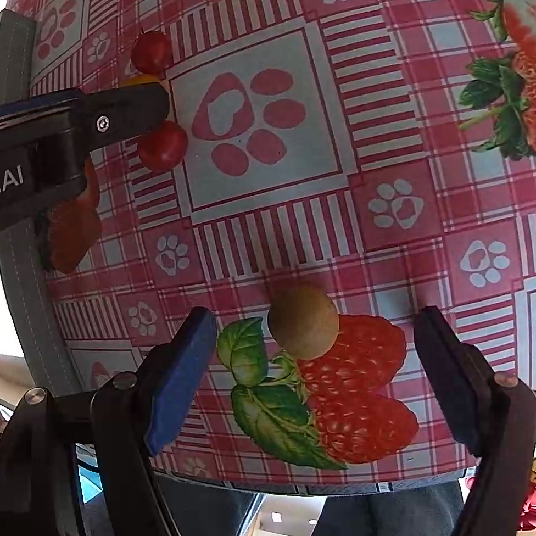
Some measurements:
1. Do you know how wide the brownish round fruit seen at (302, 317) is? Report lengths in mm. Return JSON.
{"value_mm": 24}
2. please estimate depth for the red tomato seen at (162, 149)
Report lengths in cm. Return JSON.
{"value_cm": 12.2}
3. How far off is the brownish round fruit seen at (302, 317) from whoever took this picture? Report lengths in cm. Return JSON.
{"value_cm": 11.0}
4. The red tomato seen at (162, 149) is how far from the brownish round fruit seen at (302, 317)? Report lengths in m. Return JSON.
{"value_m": 0.083}
